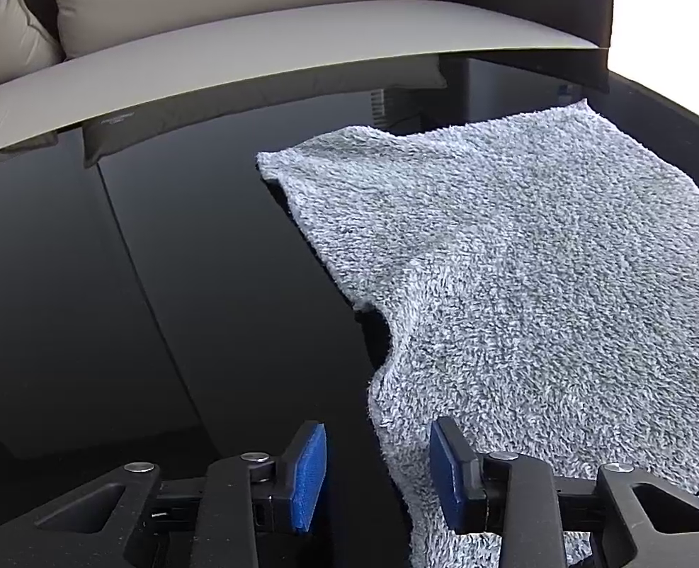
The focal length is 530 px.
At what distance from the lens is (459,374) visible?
19.3 centimetres

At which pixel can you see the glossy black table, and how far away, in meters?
(122, 273), 0.274 meters

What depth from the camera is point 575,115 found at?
1.263 ft

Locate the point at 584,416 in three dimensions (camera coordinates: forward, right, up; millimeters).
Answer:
(172, 83, -47)

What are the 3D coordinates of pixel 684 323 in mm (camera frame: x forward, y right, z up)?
(201, 147, -16)

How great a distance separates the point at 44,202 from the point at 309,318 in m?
0.267

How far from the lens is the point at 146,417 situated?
197 mm

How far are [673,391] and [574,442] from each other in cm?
5.1

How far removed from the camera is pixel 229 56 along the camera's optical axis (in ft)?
2.400

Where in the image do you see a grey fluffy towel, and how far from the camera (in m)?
(547,265), 0.238 m

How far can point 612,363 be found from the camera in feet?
0.622

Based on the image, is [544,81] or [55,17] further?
[55,17]

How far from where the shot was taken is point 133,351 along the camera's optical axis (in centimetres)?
22.7

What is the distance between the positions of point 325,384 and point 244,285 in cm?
7.7

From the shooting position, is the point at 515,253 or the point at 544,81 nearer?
the point at 515,253

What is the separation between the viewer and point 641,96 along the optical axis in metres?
0.434

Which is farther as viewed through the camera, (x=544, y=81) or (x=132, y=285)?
(x=544, y=81)

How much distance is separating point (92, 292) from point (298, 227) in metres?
0.119

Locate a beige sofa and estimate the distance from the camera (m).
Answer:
(264, 25), 0.915 m

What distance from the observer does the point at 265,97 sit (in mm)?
472
